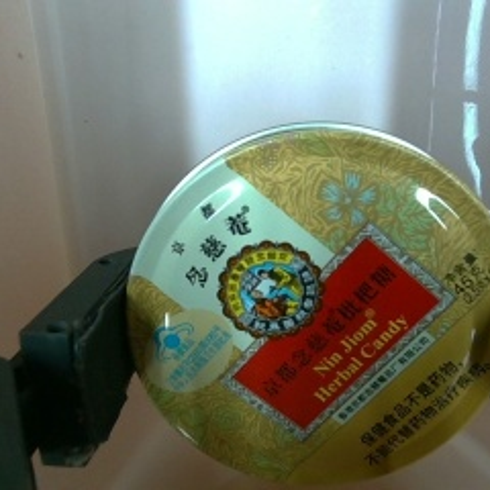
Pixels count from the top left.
For the round candy tin @ (321, 280), the width is 61 millimetres.
The round candy tin @ (321, 280) is at a depth of 69 millimetres.
